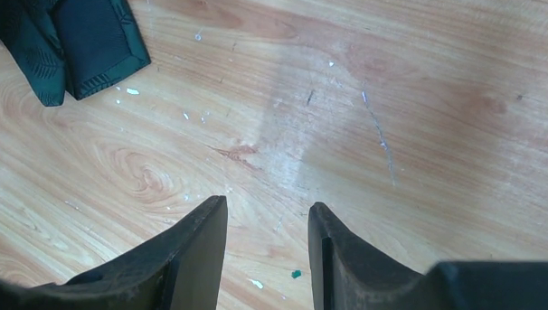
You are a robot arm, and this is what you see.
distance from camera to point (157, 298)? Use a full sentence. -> The distance from the camera to point (157, 298) is 7.1 cm.
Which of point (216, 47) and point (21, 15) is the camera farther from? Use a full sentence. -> Seen from the camera, of point (216, 47) and point (21, 15) the further one is point (21, 15).
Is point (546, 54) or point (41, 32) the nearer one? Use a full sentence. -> The nearer to the camera, of point (546, 54) and point (41, 32), is point (546, 54).
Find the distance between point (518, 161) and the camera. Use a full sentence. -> Relative to the camera, point (518, 161) sits at a depth of 13.9 cm.
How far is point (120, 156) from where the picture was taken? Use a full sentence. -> Point (120, 156) sits 23.3 cm from the camera.
